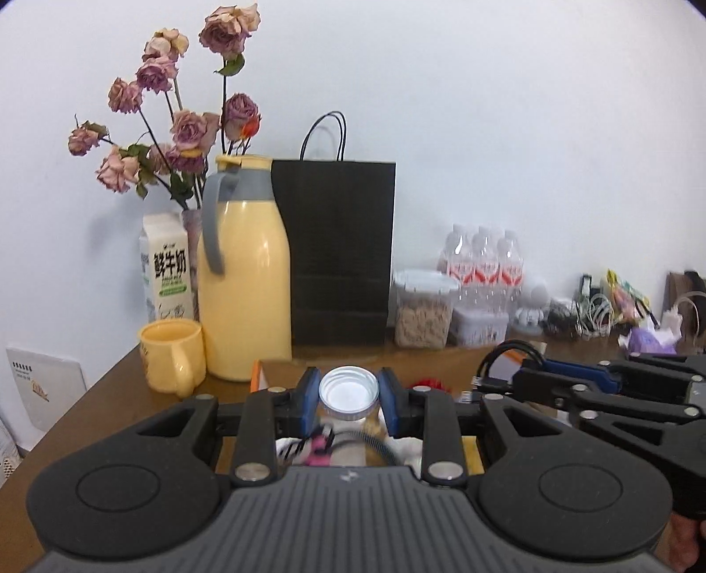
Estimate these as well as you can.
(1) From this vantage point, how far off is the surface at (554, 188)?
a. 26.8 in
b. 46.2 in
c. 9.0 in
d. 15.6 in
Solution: a.
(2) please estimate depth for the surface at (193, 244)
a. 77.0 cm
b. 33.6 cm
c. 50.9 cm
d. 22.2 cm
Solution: c.
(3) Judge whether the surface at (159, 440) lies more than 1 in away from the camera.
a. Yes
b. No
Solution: a.
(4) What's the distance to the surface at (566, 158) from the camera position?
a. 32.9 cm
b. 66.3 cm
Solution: b.
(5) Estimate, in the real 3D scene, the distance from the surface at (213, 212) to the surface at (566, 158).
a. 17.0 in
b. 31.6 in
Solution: b.
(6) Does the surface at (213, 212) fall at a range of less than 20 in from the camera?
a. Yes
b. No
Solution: a.
